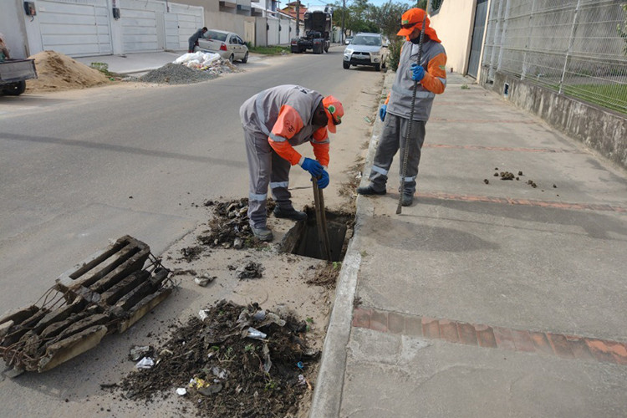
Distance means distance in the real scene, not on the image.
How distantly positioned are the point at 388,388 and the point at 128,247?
6.67ft

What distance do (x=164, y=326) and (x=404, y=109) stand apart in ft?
10.4

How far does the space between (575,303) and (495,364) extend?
1.04 m

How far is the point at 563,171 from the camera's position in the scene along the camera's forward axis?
635 cm

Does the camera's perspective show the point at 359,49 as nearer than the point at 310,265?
No

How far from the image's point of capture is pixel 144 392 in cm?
258

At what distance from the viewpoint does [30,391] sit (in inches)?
99.9

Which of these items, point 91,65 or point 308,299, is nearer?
point 308,299

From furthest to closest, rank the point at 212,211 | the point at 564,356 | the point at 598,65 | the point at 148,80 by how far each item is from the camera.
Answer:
the point at 148,80 > the point at 598,65 > the point at 212,211 > the point at 564,356

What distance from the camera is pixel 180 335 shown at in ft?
9.86

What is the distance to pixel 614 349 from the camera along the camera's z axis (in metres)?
2.86

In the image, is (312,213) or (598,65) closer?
(312,213)

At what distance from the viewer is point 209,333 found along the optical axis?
2963 millimetres

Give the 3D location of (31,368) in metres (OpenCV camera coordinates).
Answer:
(-1.52, 0.86, 2.56)

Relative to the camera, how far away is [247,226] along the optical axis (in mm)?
4543

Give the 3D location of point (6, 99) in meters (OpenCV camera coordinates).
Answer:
(-7.01, -2.51, 10.84)

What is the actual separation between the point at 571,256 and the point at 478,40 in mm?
15194

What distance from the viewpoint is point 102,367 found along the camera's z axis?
9.03 ft

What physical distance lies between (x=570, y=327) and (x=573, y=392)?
2.11ft

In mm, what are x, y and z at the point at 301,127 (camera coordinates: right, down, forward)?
(-99, -664, 3865)

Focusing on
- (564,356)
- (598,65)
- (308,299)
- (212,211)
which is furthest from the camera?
(598,65)

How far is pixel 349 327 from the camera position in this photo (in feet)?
9.89

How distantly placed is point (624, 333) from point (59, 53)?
1562 cm
